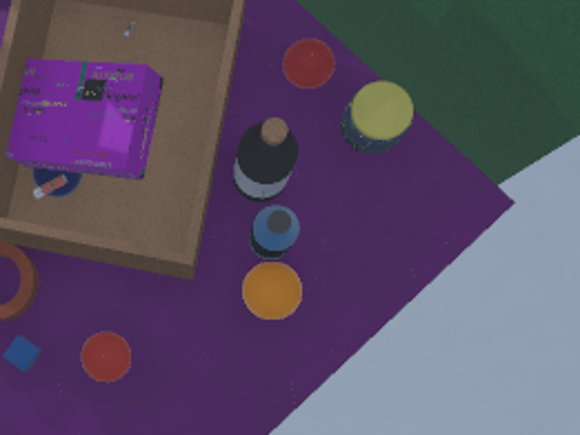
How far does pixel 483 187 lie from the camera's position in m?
1.564

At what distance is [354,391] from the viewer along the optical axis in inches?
93.21

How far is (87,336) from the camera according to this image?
1.483 m

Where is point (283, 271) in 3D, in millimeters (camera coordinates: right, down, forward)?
(-12, 74, 1454)

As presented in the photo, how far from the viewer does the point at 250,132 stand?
4.400 ft

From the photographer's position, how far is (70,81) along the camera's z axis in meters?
1.388

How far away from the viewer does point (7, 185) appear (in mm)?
1453

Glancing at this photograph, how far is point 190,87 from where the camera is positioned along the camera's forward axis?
1.547 metres

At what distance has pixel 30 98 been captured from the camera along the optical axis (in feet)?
4.602

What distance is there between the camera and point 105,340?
1.425 m

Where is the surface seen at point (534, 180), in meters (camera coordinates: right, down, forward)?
(0.520, -0.083, 2.470)
